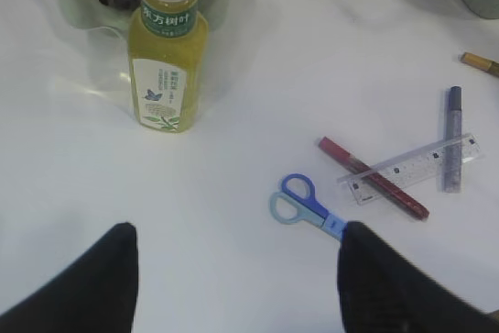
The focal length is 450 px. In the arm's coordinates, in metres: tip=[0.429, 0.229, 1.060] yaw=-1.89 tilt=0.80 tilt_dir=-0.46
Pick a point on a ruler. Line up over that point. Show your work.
Ruler: pixel (406, 170)
Going straight down, the gripper lands at: (182, 309)
Error right in the picture ≈ 0.229 m
Error up in the picture ≈ 0.143 m
Picture right, in the arm's axes = (cos(yaw), sin(yaw)) = (cos(-1.89), sin(-1.89)) = (-0.314, -0.949)
Picture up, in the arm's axes = (-sin(yaw), cos(yaw)) = (0.949, -0.314)
Move = error right × picture right + error up × picture up = 0.229 × (-0.314, -0.949) + 0.143 × (0.949, -0.314) = (0.064, -0.262) m
Goal = tip + move = (0.429, 0.229) + (0.064, -0.262) = (0.493, -0.033) m
Length of the move = √(0.064² + (-0.262)²) = 0.270 m
Lined up to begin with (within 0.02 m)? 0.270 ≥ 0.02, so no
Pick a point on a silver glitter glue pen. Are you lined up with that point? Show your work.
Silver glitter glue pen: pixel (453, 165)
Going straight down, the gripper lands at: (182, 309)
Error right in the picture ≈ 0.277 m
Error up in the picture ≈ 0.149 m
Picture right, in the arm's axes = (cos(yaw), sin(yaw)) = (cos(-1.89), sin(-1.89)) = (-0.314, -0.949)
Picture up, in the arm's axes = (-sin(yaw), cos(yaw)) = (0.949, -0.314)
Move = error right × picture right + error up × picture up = 0.277 × (-0.314, -0.949) + 0.149 × (0.949, -0.314) = (0.054, -0.310) m
Goal = tip + move = (0.429, 0.229) + (0.054, -0.310) = (0.483, -0.081) m
Length of the move = √(0.054² + (-0.310)²) = 0.315 m
Lined up (within 0.02 m)? 0.315 ≥ 0.02, so no
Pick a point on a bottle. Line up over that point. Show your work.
Bottle: pixel (168, 30)
Going straight down, the gripper lands at: (182, 309)
Error right in the picture ≈ -0.028 m
Error up in the picture ≈ 0.180 m
Picture right, in the arm's axes = (cos(yaw), sin(yaw)) = (cos(-1.89), sin(-1.89)) = (-0.314, -0.949)
Picture up, in the arm's axes = (-sin(yaw), cos(yaw)) = (0.949, -0.314)
Move = error right × picture right + error up × picture up = -0.028 × (-0.314, -0.949) + 0.180 × (0.949, -0.314) = (0.180, -0.030) m
Goal = tip + move = (0.429, 0.229) + (0.180, -0.030) = (0.609, 0.199) m
Length of the move = √(0.180² + (-0.030)²) = 0.182 m
Lined up to begin with (within 0.02 m)? 0.182 ≥ 0.02, so no
